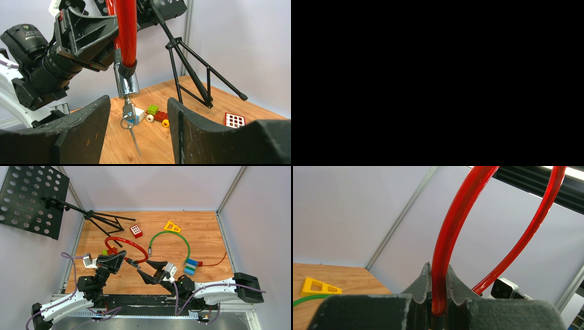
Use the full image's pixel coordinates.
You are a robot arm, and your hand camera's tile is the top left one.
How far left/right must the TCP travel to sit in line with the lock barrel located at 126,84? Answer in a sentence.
Seen from the wrist camera, the lock barrel located at 126,84 is offset from the fingertips by 1.3 cm left.
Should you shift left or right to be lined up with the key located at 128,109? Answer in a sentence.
Relative to my fingers, the key located at 128,109 is on my left.
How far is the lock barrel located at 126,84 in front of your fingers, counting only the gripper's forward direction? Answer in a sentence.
In the gripper's forward direction, the gap from the tips to the lock barrel located at 126,84 measures 1.7 cm.
